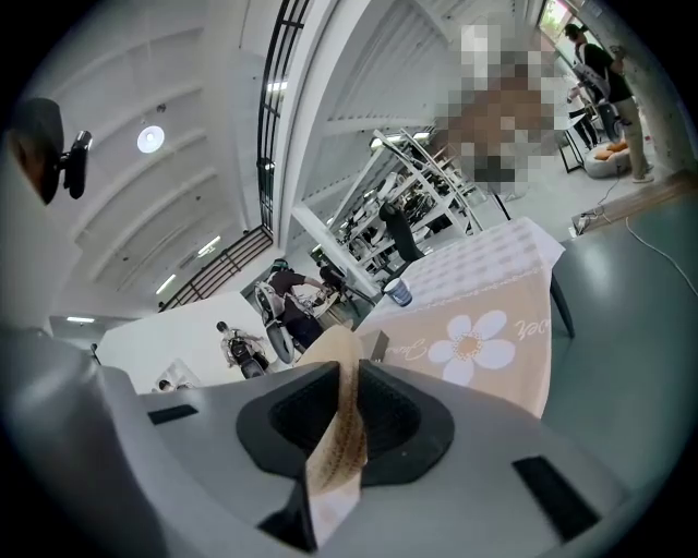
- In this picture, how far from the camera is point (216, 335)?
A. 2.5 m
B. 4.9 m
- A
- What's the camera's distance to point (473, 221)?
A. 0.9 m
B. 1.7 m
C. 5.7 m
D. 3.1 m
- B
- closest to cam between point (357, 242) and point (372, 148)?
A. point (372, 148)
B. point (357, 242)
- A
